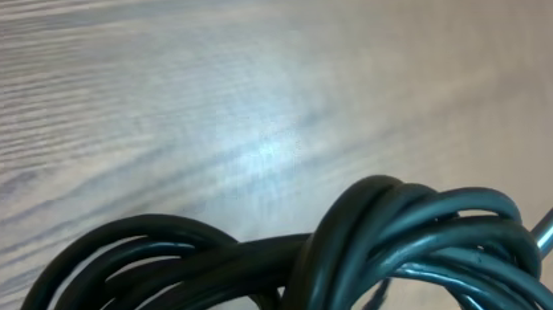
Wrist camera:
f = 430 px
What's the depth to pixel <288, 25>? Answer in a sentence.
Relative to the camera, pixel <288, 25> sits at a depth of 30.1 cm.

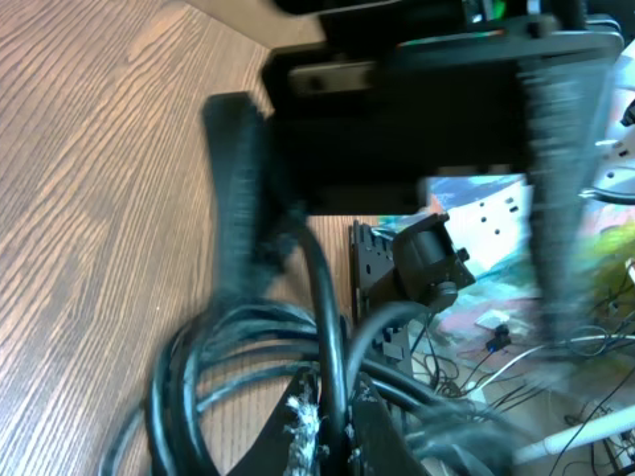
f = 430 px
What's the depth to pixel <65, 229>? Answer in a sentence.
Relative to the camera, pixel <65, 229> sits at a depth of 42.3 cm.

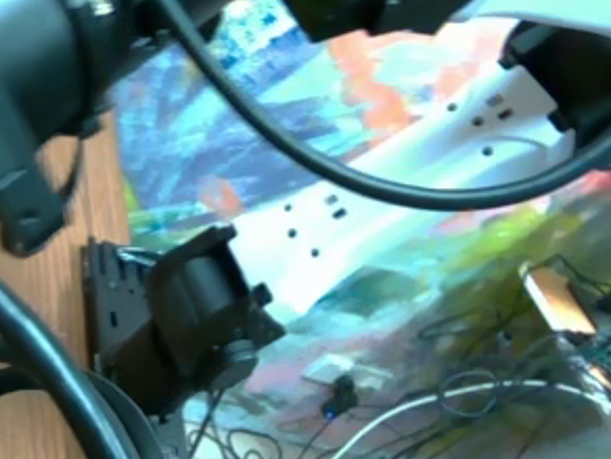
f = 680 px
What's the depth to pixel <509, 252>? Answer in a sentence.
Relative to the camera, pixel <509, 252> sits at a depth of 152.4 cm.

